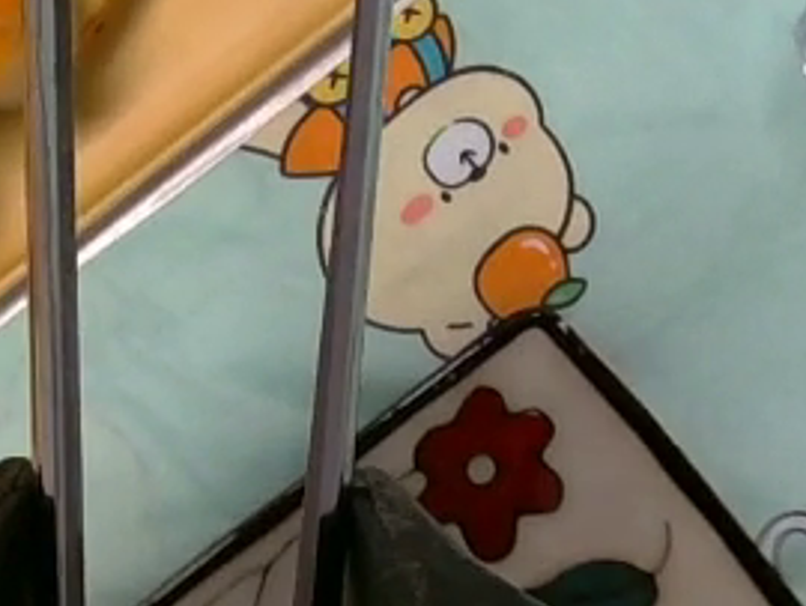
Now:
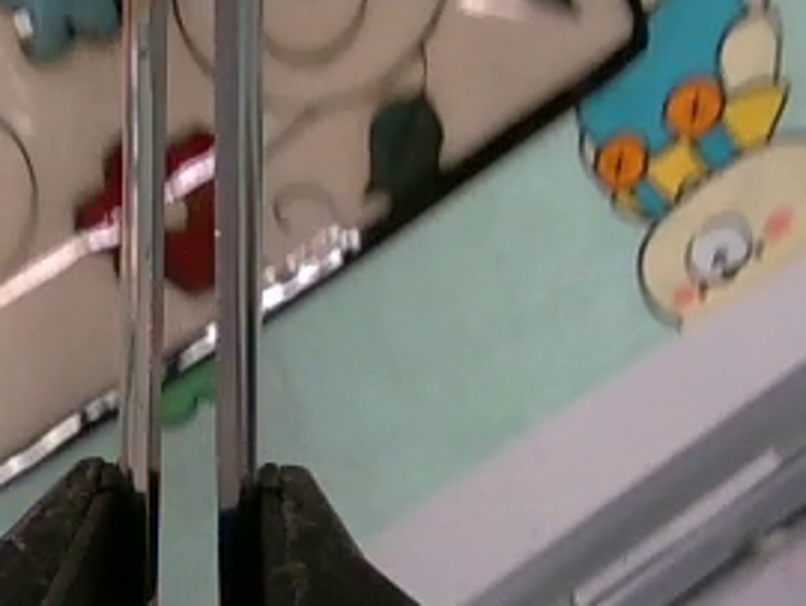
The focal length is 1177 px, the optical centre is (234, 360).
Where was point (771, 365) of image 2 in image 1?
out of view
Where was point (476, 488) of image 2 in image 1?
out of view
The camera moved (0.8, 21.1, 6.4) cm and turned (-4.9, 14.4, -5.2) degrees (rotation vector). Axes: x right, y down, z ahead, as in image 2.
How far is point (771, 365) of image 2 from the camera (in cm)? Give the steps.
Same point in image 1: out of view, so can't triangulate
Depth by eye ≈ 32.7 cm
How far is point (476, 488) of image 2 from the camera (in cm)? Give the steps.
Same point in image 1: out of view, so can't triangulate
Depth by eye ≈ 31.2 cm
